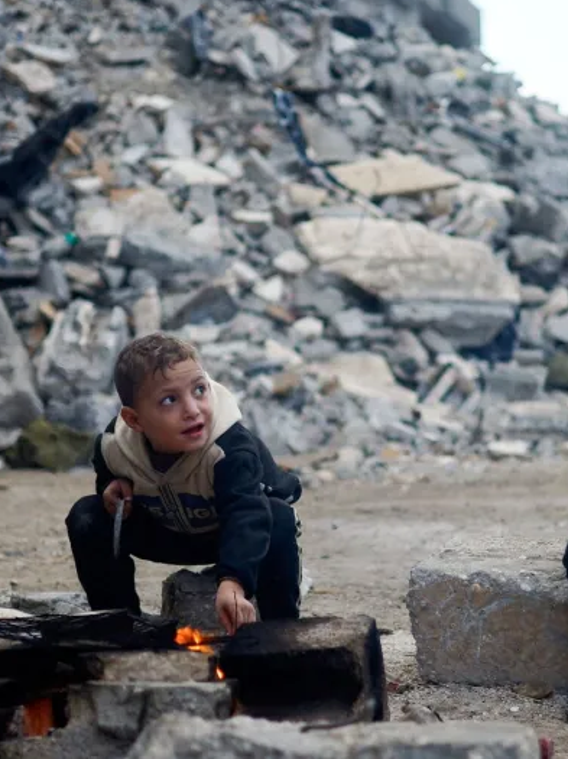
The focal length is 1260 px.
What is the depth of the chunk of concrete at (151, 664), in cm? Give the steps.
Edges: (91, 666), (213, 666)
Physical size ≈ 26.8 cm
Size in pixels = 213 − 91 = 122 px
Depth = focal length × physical size ÷ size in pixels = 1260 × 26.8 ÷ 122 = 276.8 cm
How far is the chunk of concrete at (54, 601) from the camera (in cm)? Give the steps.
Edges: (9, 604), (87, 601)
Physical size ≈ 28.9 cm
Size in pixels = √((87 − 9)² + (604 − 601)²) = 78 px
Depth = focal length × physical size ÷ size in pixels = 1260 × 28.9 ÷ 78 = 466.8 cm
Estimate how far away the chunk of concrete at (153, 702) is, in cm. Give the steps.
Edges: (66, 710), (230, 710)
Physical size ≈ 34.1 cm
Size in pixels = 230 − 66 = 164 px
Depth = focal length × physical size ÷ size in pixels = 1260 × 34.1 ÷ 164 = 262.0 cm
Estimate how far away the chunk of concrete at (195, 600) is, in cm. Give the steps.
Edges: (206, 567), (206, 632)
Physical size ≈ 18.7 cm
Size in pixels = 632 − 567 = 65 px
Depth = focal length × physical size ÷ size in pixels = 1260 × 18.7 ÷ 65 = 362.5 cm
